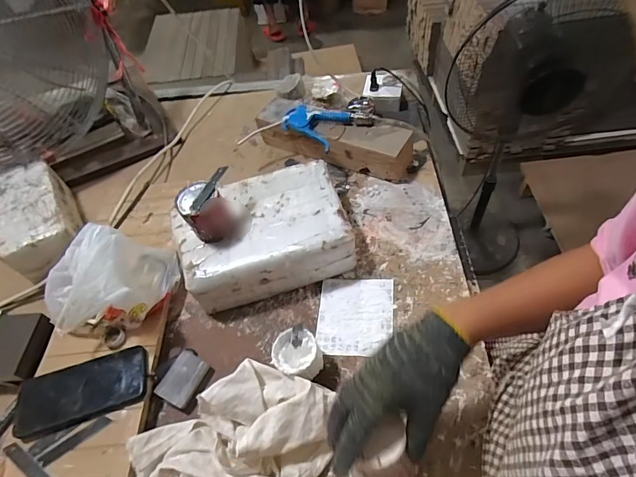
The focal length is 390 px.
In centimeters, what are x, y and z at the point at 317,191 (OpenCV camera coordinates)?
(0.2, -7.9, 65.2)

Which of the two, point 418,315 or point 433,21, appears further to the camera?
point 433,21

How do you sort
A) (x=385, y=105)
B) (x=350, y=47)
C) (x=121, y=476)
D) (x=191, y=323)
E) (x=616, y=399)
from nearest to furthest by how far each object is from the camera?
(x=616, y=399) → (x=121, y=476) → (x=191, y=323) → (x=385, y=105) → (x=350, y=47)

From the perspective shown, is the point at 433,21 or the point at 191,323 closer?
the point at 191,323

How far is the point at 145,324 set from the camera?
62.9 centimetres

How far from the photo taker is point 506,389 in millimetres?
383

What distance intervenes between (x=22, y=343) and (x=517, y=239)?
1.53 metres

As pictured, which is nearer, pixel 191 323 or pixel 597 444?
pixel 597 444

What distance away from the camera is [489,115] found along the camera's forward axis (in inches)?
58.21

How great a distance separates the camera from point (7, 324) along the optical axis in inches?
25.64

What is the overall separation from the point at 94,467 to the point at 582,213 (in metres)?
1.60

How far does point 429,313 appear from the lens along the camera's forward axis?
389mm

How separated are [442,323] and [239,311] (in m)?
0.38

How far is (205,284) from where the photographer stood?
592 millimetres

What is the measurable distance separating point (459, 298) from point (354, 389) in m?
0.29

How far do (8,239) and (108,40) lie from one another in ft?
1.46

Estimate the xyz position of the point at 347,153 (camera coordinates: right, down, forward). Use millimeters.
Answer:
(61, -169, 768)

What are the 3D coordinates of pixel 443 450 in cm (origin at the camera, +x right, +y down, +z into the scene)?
(16.2, 27.2, 48.3)

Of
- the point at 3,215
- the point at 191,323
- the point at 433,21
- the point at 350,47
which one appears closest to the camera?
the point at 191,323

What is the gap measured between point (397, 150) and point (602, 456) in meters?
0.58

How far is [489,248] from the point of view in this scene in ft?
4.88

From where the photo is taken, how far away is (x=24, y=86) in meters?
0.77

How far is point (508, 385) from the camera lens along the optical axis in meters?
0.38
